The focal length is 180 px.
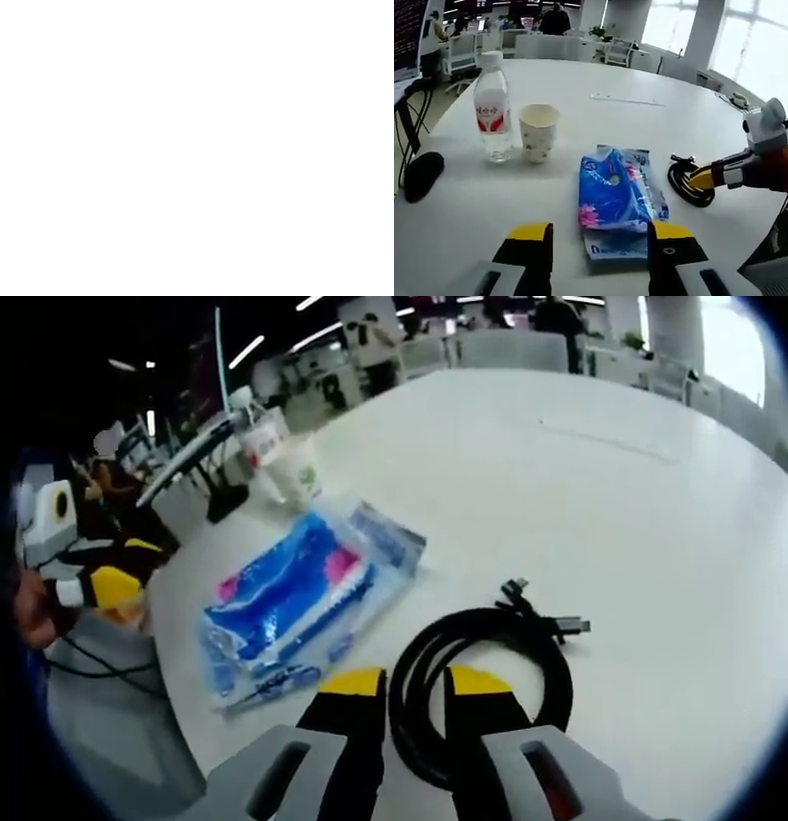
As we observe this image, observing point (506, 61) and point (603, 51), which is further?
point (603, 51)

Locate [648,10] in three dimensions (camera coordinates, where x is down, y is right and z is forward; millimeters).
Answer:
(-3596, 1439, 3475)

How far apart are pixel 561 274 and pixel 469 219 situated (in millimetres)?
137

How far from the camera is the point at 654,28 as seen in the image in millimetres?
3446

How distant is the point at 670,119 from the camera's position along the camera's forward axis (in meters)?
0.536

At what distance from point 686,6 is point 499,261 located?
4197mm

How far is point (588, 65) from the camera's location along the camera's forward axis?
3.132ft

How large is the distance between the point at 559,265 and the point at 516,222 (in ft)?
0.249

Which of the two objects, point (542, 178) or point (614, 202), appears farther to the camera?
point (542, 178)

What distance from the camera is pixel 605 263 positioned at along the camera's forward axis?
0.176 meters

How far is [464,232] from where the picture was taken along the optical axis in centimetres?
16.5

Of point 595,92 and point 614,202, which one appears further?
point 595,92

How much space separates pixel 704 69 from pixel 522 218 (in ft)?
10.485

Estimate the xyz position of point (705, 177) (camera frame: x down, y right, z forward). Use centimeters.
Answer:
(4.7, 18.1, 24.0)

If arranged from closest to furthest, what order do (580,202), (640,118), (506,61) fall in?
(580,202)
(640,118)
(506,61)

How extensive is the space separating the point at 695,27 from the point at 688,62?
28.86 inches

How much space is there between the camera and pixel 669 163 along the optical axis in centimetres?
34.7

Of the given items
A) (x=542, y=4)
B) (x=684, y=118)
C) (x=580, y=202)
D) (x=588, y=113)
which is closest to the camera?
(x=580, y=202)

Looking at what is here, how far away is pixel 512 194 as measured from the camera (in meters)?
0.231

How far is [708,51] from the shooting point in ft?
7.005

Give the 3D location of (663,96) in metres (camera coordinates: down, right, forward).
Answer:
(-0.234, 0.323, 0.733)

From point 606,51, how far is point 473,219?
11.275ft

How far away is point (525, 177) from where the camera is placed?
0.259 metres
